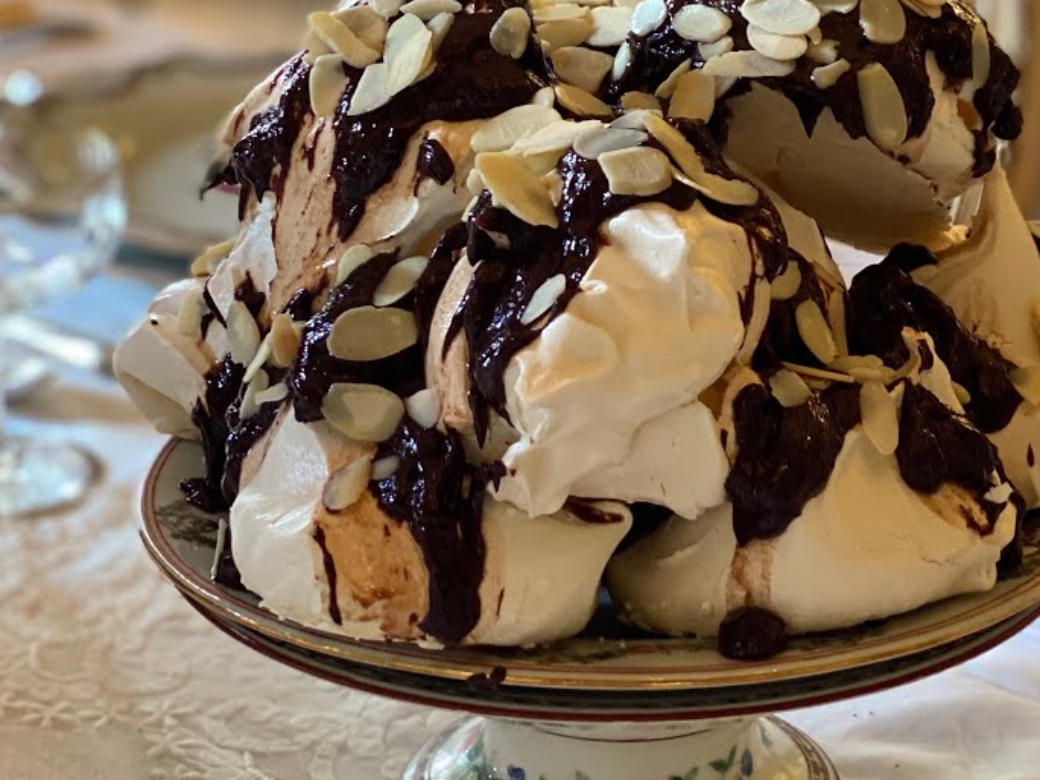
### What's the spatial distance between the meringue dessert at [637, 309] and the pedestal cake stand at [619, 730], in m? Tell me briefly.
I get 0.134 m.

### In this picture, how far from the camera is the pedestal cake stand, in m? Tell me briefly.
Around 0.771 m.

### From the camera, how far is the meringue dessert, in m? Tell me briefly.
The depth is 0.684 m.

